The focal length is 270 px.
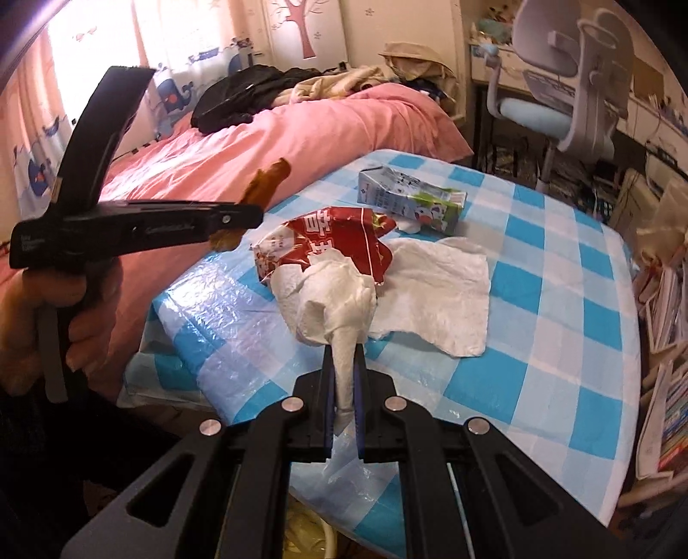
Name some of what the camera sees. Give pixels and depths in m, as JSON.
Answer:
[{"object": "flat white tissue", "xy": [439, 292], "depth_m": 0.230}, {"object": "blue milk carton", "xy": [409, 199], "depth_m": 0.271}, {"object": "bunched white paper towel", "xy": [336, 300], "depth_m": 0.122}]

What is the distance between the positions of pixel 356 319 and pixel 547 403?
16.4cm

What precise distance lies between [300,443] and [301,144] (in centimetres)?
48.4

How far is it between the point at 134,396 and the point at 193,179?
356 millimetres

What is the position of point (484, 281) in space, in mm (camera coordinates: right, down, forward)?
(135, -7, 231)

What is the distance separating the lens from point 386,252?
228 mm

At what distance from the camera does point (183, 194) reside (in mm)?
342

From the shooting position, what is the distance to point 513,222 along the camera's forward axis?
29.1 cm

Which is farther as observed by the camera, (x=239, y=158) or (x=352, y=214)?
(x=239, y=158)

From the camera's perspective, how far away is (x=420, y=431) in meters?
0.063

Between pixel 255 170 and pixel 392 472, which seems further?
pixel 255 170

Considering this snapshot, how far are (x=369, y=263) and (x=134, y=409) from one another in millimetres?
429

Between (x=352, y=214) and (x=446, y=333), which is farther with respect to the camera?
(x=352, y=214)

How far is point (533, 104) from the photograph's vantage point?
17.65 inches

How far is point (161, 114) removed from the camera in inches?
35.05

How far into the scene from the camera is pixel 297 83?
0.829 metres

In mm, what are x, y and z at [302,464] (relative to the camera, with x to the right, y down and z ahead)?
(-27, 113, 142)

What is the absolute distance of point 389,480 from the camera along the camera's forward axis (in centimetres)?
12.9
